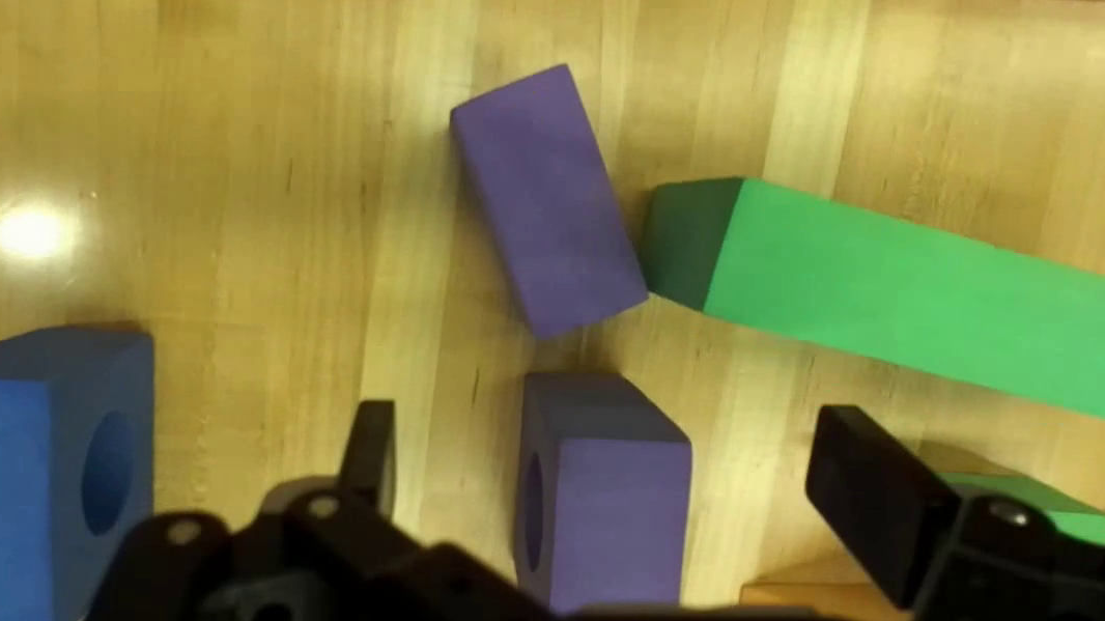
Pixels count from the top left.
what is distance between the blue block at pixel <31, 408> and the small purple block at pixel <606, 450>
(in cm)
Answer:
approximately 15.1 centimetres
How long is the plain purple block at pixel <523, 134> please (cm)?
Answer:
approximately 7.7 centimetres
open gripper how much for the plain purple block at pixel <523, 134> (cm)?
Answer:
approximately 3.9 centimetres
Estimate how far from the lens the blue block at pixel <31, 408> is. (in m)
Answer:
approximately 0.196 metres
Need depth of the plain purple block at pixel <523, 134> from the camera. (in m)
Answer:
approximately 0.230 metres
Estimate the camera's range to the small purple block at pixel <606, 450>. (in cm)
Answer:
approximately 20.7 centimetres
